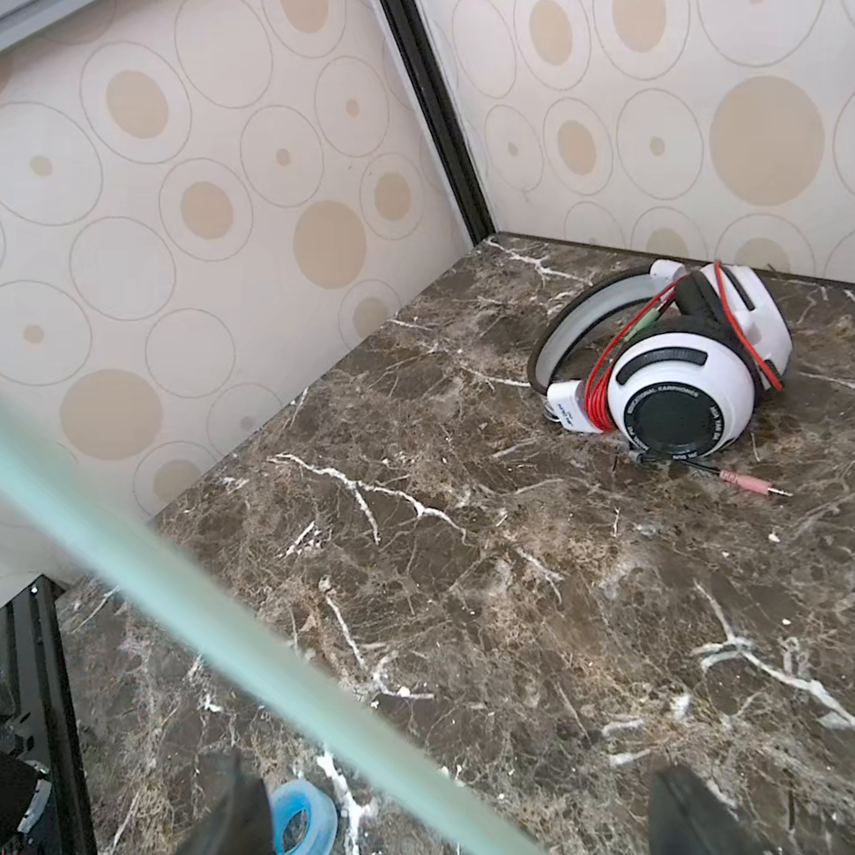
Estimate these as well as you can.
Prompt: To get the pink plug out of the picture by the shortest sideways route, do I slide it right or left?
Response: right

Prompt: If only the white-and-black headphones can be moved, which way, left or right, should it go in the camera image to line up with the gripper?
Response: left

